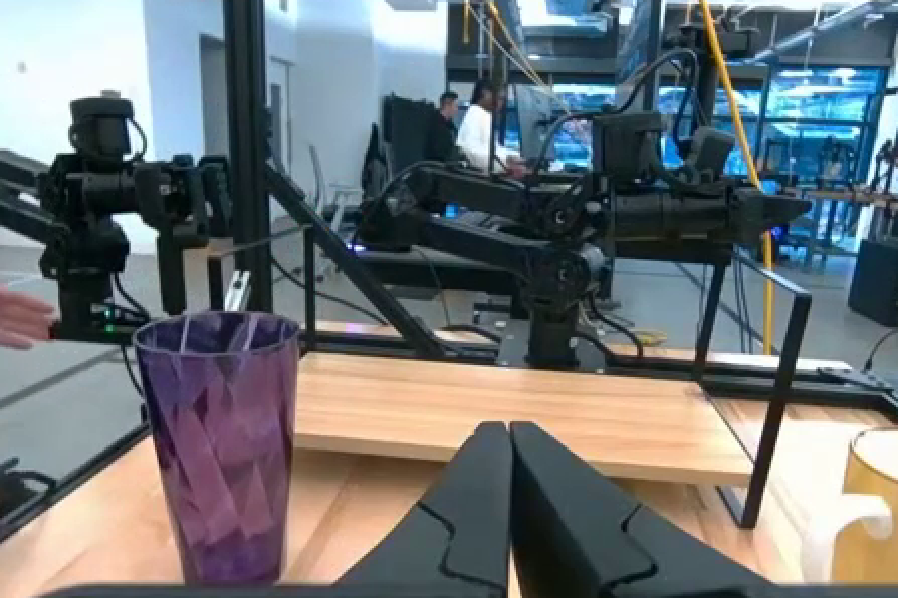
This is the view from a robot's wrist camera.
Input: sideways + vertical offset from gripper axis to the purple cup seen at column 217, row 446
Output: 136 millimeters left and 121 millimeters down
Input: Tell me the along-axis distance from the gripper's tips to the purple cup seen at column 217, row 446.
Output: 205 millimeters
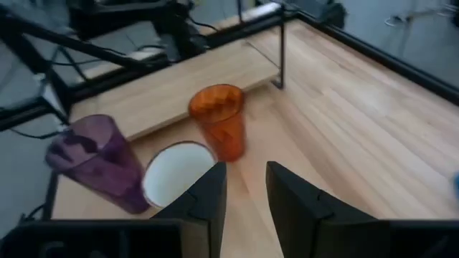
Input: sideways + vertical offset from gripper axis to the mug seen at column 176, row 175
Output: 71 millimeters left and 89 millimeters down
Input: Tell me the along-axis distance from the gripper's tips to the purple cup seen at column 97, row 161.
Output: 141 millimeters
